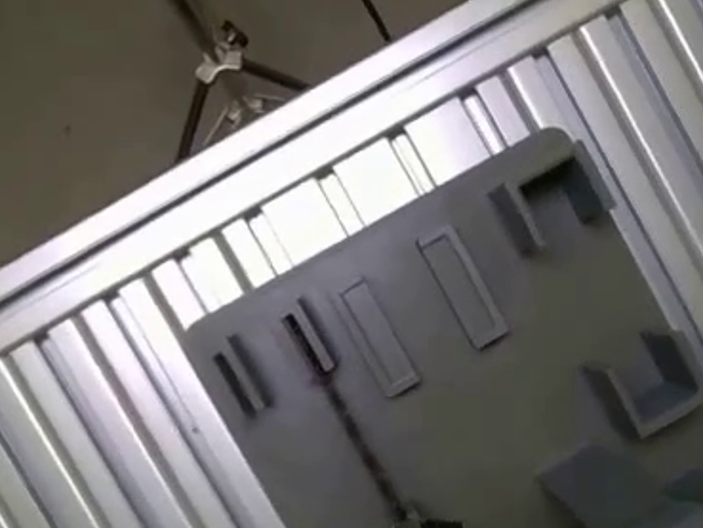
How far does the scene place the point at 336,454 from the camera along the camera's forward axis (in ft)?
1.155

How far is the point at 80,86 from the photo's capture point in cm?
113.8

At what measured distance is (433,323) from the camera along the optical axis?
35.4 cm

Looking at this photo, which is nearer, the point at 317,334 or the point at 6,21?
the point at 317,334

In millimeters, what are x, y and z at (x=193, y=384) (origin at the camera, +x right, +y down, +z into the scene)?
(-77, 59, 364)

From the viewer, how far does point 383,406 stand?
1.158 ft

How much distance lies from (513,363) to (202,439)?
0.507 ft

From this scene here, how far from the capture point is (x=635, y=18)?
0.371 metres

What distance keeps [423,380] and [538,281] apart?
2.81 inches

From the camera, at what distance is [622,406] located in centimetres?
32.7

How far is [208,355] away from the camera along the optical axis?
33.6 centimetres

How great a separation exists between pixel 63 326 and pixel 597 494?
0.256 metres

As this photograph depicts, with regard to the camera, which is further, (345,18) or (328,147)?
(345,18)

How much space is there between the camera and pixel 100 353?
36.5 cm

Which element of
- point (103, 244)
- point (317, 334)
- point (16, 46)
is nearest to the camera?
point (317, 334)

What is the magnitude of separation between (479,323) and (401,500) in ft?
0.303

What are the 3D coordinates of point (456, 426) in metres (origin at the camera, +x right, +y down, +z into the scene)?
(0.050, 0.077, 0.352)

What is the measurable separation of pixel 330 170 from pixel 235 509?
0.563 feet

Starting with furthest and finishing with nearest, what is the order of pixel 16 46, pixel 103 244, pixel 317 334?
pixel 16 46 > pixel 103 244 > pixel 317 334

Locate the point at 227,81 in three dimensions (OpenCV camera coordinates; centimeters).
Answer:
(-14.3, -20.9, 89.7)

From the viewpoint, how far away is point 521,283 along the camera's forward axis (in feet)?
1.166

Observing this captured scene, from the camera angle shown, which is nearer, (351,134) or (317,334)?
(317,334)

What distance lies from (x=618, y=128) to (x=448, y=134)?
0.082m
